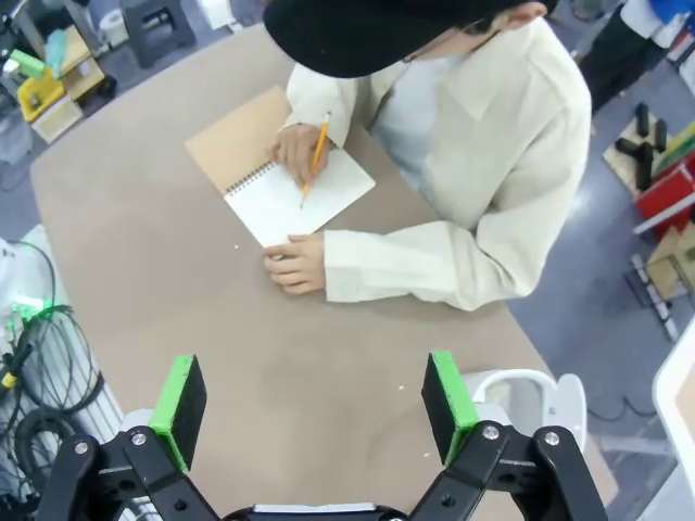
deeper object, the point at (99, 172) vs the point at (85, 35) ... point at (85, 35)
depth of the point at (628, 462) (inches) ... 54.4
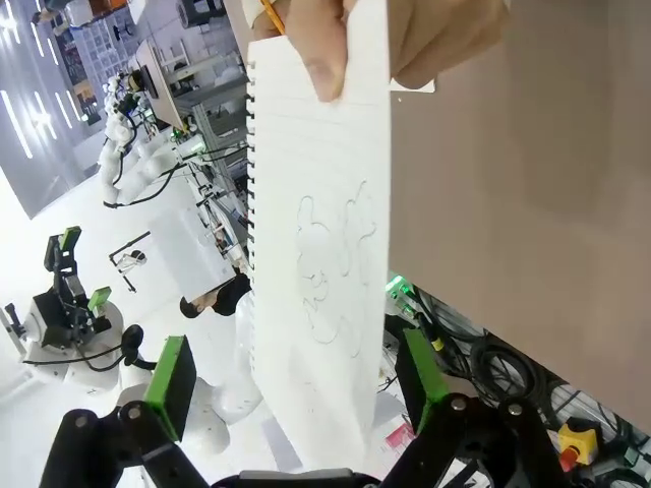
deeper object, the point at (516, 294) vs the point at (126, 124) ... point at (126, 124)
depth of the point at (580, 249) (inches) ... 10.9
